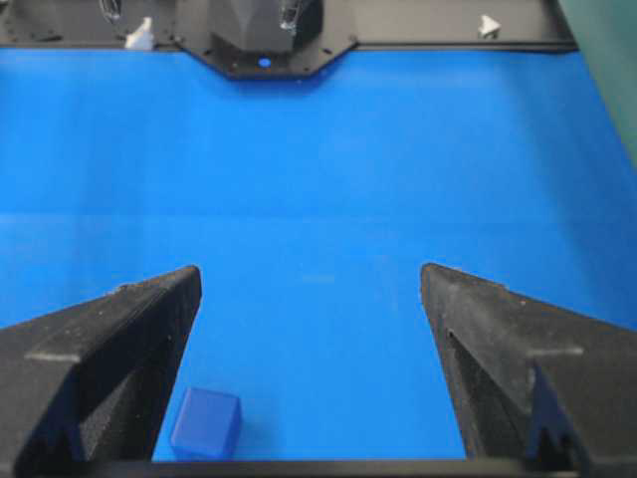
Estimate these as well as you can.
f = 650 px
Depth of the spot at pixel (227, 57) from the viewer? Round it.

67 cm

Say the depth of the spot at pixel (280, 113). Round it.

65 cm

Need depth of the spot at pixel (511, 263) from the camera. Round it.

54 cm

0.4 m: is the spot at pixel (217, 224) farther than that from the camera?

Yes

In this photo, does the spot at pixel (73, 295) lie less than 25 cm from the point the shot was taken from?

No

